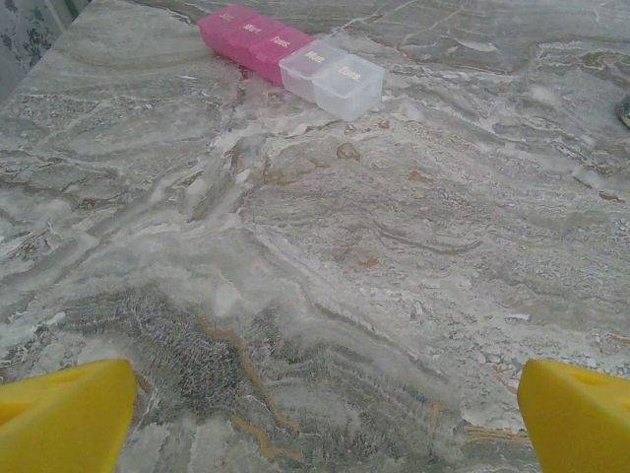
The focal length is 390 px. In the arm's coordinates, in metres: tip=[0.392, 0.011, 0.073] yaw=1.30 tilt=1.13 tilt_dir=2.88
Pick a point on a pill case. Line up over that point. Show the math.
Pill case: pixel (290, 59)
Where the gripper would land: (328, 434)
Gap right in the picture: about -0.021 m
Gap up in the picture: about 0.208 m
Picture right, in the arm's axes = (cos(yaw), sin(yaw)) = (cos(1.30), sin(1.30)) = (0.267, 0.964)
Picture up, in the arm's axes = (-sin(yaw), cos(yaw)) = (-0.964, 0.267)
Move = gap right * picture right + gap up * picture up = -0.021 * (0.267, 0.964) + 0.208 * (-0.964, 0.267) = (-0.206, 0.035) m
New position = tip + move = (0.392, 0.011) + (-0.206, 0.035) = (0.186, 0.046) m
Length of the move = sqrt((-0.206)^2 + 0.035^2) = 0.209 m
Lined up to begin with (within 0.02 m)? 0.209 >= 0.02, so no
